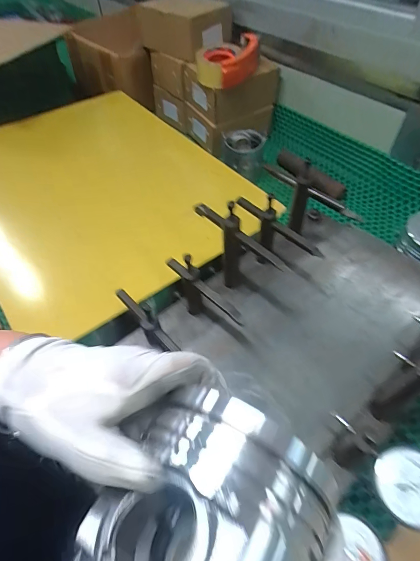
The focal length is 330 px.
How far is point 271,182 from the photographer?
82.9 cm

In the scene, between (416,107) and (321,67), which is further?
(321,67)

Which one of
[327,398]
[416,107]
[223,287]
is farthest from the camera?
[416,107]

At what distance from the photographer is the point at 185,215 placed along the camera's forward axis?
111.2 cm

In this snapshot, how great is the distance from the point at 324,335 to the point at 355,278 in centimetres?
10.3

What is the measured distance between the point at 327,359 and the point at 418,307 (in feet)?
0.477

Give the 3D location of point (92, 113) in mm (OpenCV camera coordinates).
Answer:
(-285, -406, 809)

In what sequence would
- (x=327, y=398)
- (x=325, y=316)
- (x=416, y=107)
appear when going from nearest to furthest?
(x=327, y=398) < (x=325, y=316) < (x=416, y=107)

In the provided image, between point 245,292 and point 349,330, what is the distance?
138 mm

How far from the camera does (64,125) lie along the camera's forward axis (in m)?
0.819

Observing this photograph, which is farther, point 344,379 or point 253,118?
point 253,118

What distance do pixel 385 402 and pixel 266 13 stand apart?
40.87 inches

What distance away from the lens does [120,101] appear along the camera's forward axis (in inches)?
32.03

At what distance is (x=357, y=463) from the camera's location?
304 mm

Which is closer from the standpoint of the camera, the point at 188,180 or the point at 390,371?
the point at 390,371

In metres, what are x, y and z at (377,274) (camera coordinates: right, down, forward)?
(0.228, -0.008, 0.447)

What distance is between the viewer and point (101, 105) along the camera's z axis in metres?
0.808

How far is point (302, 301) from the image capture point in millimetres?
434

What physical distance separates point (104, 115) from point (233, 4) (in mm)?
431

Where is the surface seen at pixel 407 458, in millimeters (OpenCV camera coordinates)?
(154, 139, 255)

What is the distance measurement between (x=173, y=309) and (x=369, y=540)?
304mm

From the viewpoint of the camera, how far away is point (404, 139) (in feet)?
2.392

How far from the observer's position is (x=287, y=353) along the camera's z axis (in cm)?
39.3
